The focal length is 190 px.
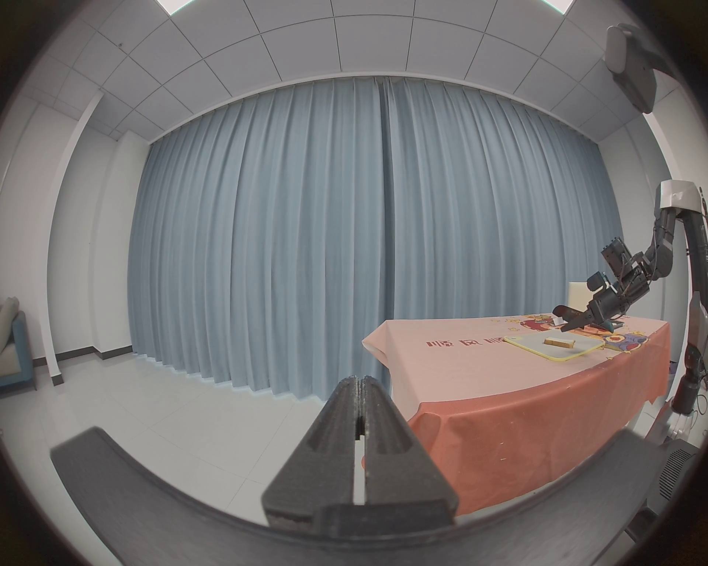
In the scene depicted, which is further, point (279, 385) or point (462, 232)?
point (279, 385)

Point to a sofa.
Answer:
(10, 347)

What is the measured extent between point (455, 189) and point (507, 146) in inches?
30.60

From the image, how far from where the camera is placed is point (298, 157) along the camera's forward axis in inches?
51.77

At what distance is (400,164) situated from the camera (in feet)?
4.07

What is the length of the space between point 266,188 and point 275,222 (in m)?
0.33

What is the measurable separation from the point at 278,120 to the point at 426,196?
1499 millimetres

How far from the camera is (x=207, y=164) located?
135.4 cm

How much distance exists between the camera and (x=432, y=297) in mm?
1233

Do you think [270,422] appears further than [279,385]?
No

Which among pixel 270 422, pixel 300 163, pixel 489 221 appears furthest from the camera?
pixel 300 163

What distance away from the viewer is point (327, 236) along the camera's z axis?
4.255 feet

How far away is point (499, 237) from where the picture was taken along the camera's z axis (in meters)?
1.19

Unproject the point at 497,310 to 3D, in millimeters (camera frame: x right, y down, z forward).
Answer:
(1046, 217, 1182)

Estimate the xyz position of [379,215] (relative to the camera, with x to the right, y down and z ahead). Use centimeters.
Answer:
(17.7, -44.2, 123.6)

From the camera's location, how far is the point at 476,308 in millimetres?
1198

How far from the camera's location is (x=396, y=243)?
1.22 meters

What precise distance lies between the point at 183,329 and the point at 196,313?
286 millimetres

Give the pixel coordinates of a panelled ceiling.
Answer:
(369, 36)
